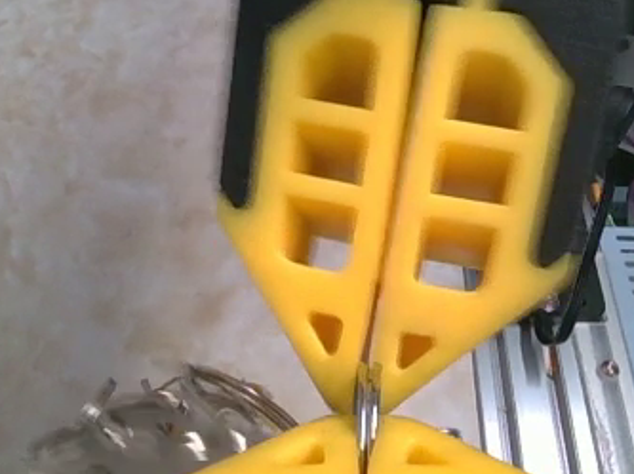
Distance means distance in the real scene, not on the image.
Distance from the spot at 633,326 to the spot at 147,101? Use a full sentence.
The distance of the spot at 147,101 from the spot at 633,326 is about 363 mm.
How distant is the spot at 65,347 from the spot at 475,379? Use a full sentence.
The segment joining the spot at 475,379 and the spot at 65,347 has a length of 230 mm.
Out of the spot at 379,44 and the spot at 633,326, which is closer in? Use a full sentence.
Of the spot at 633,326 and the spot at 379,44, the one nearer the lens is the spot at 379,44.
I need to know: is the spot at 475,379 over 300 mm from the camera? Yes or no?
Yes
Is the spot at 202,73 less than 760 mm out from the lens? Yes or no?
Yes
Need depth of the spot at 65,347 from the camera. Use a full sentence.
The camera's distance to the spot at 65,347 comes out to 432 mm.
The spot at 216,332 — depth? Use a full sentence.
The spot at 216,332 lies at roughly 437 mm from the camera.
